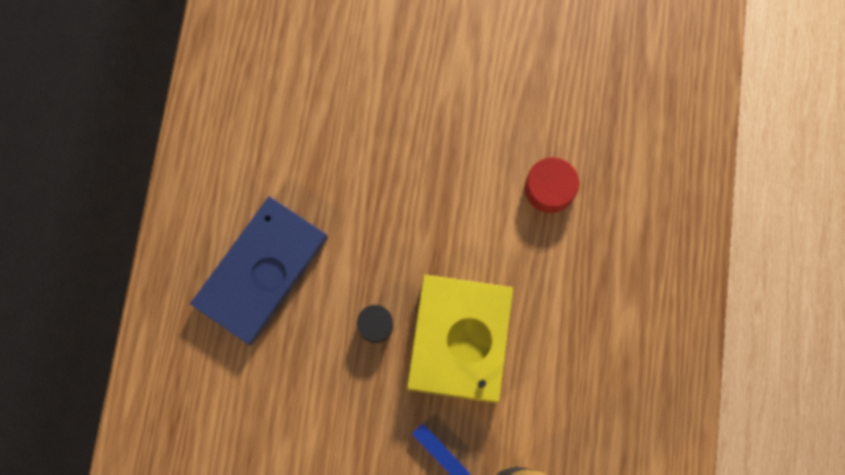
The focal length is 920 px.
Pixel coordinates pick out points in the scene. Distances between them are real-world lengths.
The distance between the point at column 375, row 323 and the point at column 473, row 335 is 8 cm.
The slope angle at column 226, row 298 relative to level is 0°.
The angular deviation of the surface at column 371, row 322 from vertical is 90°.
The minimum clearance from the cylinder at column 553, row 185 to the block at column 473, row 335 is 7 cm.
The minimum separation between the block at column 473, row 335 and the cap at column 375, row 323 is 2 cm.
